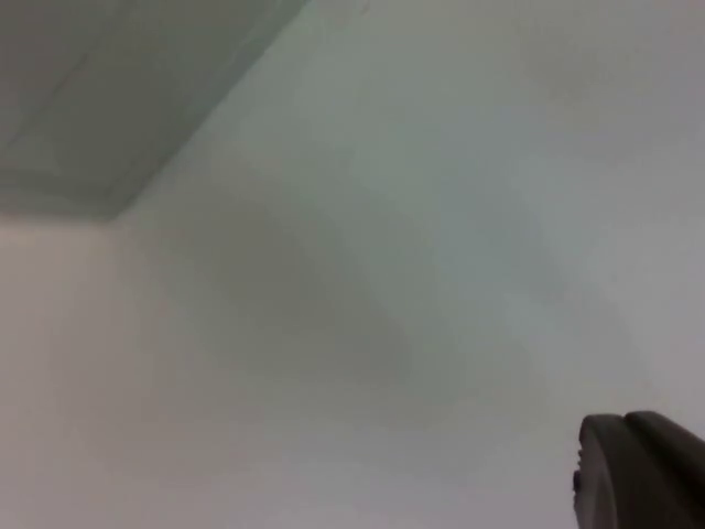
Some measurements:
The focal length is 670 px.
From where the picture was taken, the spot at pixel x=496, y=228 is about 263 millimetres away.
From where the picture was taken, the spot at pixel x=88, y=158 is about 222 millimetres away.
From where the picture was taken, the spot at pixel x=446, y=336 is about 266 millimetres away.
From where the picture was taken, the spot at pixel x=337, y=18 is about 266 millimetres away.
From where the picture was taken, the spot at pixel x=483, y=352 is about 265 millimetres away.
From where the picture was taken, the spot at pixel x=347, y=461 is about 271 millimetres away.
